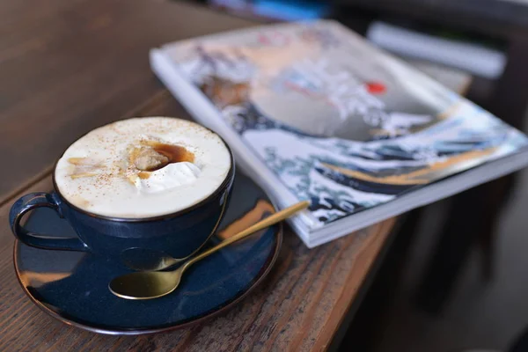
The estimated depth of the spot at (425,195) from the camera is 47.0 centimetres.
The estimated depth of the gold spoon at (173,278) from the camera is 39.7 centimetres.
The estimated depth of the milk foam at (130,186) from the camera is 38.1 centimetres.
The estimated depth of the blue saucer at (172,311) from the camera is 38.1 centimetres.
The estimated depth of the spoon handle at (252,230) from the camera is 42.1 centimetres.
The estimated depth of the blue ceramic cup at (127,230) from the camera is 36.5 centimetres.
